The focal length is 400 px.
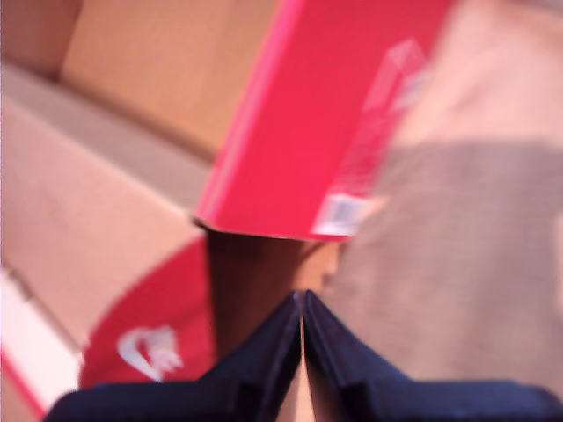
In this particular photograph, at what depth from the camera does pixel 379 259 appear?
8.18 inches

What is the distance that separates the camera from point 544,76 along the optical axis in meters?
0.187

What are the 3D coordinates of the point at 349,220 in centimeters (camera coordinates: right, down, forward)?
(3.1, 0.1, 21.3)

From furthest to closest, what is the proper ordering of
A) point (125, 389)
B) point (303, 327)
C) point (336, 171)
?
1. point (336, 171)
2. point (303, 327)
3. point (125, 389)

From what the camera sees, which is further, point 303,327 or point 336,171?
point 336,171

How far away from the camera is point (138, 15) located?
32.9cm

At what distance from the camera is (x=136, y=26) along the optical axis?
0.328 meters

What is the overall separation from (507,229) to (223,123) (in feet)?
0.596

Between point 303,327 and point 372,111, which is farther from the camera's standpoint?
point 372,111

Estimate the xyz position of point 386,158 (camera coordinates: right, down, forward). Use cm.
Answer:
(5.1, -3.3, 21.3)

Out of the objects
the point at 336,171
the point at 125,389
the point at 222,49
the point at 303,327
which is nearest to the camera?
the point at 125,389

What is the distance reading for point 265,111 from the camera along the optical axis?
12.9 centimetres

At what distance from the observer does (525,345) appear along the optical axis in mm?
176

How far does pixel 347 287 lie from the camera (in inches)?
8.51

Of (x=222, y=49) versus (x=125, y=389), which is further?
(x=222, y=49)

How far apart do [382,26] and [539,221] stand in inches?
4.33

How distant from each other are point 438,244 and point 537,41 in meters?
0.107

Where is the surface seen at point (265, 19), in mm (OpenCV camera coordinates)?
(-17, -133, 265)

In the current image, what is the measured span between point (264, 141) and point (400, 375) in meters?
0.086

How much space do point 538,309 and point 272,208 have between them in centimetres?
12.5

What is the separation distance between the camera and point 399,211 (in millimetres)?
206

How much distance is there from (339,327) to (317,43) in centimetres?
9.3

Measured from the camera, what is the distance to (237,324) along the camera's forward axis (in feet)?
0.832
